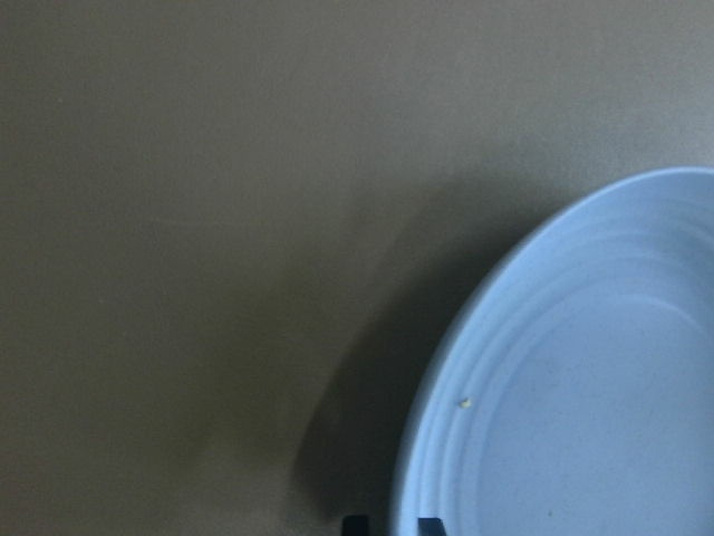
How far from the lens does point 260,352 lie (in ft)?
0.50

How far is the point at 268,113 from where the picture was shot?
15.1cm

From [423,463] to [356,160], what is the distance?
0.10 m

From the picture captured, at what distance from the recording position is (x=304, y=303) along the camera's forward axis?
156mm

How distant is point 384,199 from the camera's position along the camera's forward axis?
0.539 ft

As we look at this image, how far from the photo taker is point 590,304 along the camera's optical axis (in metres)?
0.19

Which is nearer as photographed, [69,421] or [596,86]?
[69,421]

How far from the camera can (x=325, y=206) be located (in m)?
0.16

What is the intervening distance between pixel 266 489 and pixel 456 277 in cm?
9.0

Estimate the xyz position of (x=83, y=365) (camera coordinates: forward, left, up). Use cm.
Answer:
(13.6, 7.2, -2.5)

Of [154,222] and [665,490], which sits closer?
[154,222]

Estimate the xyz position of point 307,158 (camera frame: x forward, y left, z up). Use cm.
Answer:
(15.5, 1.5, 3.4)

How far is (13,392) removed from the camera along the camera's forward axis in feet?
0.43

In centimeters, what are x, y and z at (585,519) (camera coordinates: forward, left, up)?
(19.1, -8.4, -9.2)

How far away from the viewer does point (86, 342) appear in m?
0.14

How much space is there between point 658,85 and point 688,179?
5.2cm

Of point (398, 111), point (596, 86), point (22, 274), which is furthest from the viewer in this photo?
point (596, 86)

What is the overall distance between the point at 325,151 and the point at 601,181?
0.358ft

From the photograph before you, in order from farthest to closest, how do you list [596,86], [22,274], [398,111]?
1. [596,86]
2. [398,111]
3. [22,274]

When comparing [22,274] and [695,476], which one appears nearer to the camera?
[22,274]

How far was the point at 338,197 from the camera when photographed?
0.16 m

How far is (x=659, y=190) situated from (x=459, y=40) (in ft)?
0.28

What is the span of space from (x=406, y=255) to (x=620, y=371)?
98 mm
